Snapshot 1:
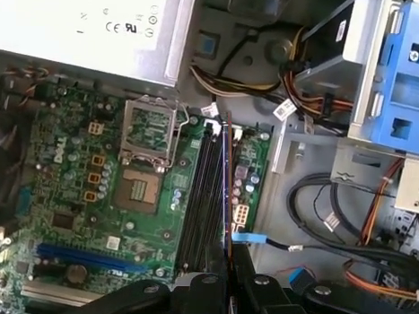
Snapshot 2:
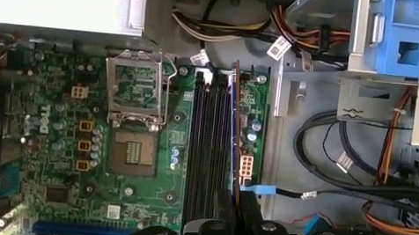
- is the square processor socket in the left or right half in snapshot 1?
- Left
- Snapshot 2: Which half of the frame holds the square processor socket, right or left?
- Left
